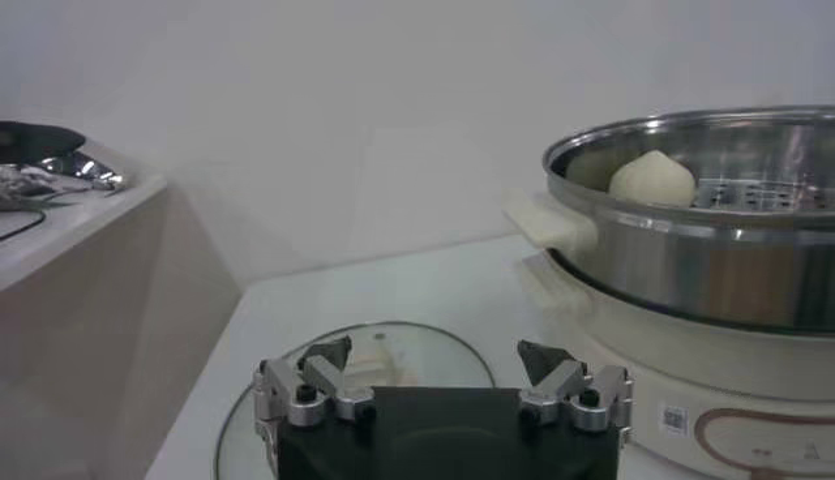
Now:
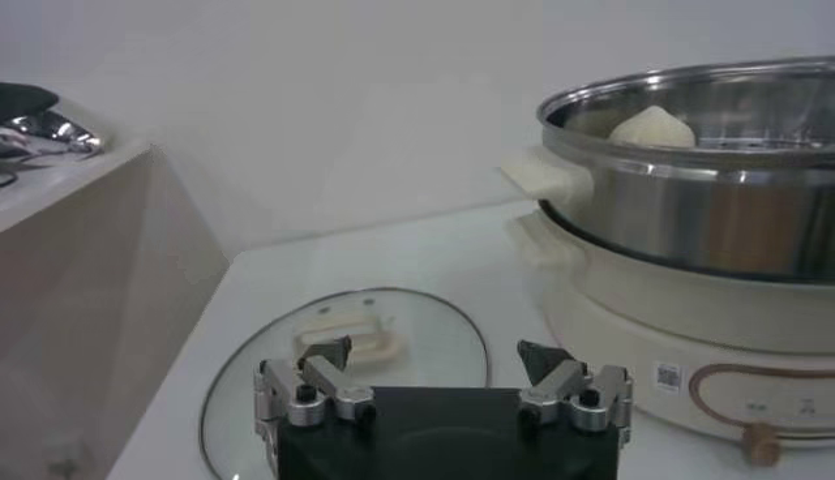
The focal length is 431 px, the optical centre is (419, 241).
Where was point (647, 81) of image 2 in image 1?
[647, 125]
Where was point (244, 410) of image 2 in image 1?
[258, 446]
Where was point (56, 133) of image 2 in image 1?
[80, 171]
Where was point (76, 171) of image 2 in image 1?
[100, 209]
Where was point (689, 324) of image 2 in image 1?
[693, 369]
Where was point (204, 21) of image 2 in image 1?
[223, 65]
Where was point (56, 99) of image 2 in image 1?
[83, 141]
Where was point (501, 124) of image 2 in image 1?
[507, 159]
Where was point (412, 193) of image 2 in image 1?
[421, 225]
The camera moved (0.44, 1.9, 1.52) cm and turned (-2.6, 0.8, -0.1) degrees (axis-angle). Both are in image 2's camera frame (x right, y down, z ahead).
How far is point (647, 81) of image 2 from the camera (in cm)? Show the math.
In image 1: (647, 125)
Lens distortion: small
With the camera's turn undone = (647, 125) rotated by (2.6, -0.8, 0.1) degrees = (643, 105)
Disparity in y = 105 - 81 = 24 px
Pixels from centre = 105 - 241 = -136 px
Depth = (focal length * move down - pixels from centre * move ahead) / disparity = (431 * 1.9 - (-136) * 1.52) / 24 = (818.9 - (-206.72)) / 24 = 1025.62 / 24 = 42.7 cm
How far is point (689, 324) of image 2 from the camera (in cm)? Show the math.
In image 1: (693, 369)
Lens distortion: small
With the camera's turn undone = (693, 369) rotated by (2.6, -0.8, 0.1) degrees = (681, 347)
Disparity in y = 347 - 324 = 23 px
Pixels from centre = 347 - 241 = 106 px
Depth = (focal length * move down - pixels from centre * move ahead) / disparity = (431 * 1.9 - 106 * 1.52) / 23 = (818.9 - 161.12) / 23 = 657.78 / 23 = 28.6 cm
